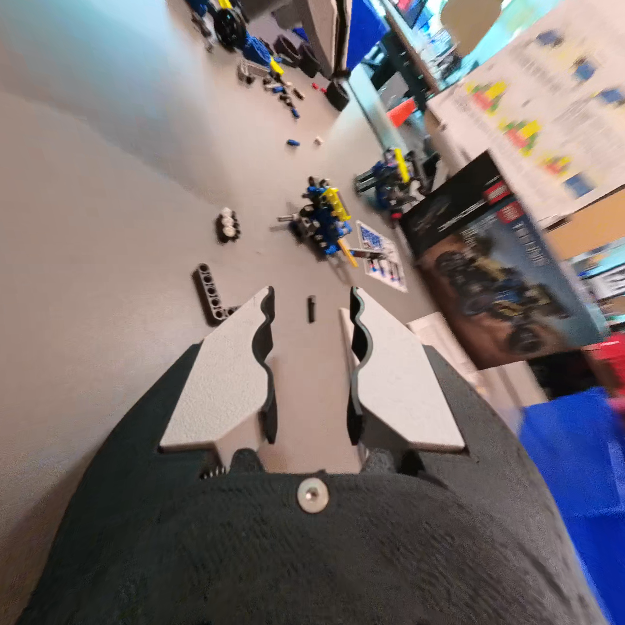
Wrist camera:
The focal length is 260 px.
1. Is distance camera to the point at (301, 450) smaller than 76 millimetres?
No.
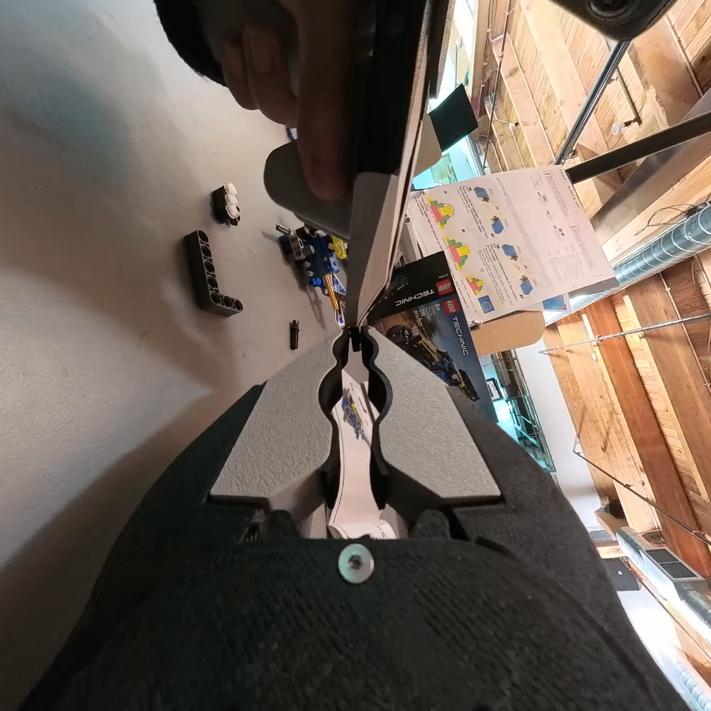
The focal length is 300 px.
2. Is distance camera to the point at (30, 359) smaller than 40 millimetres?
No.
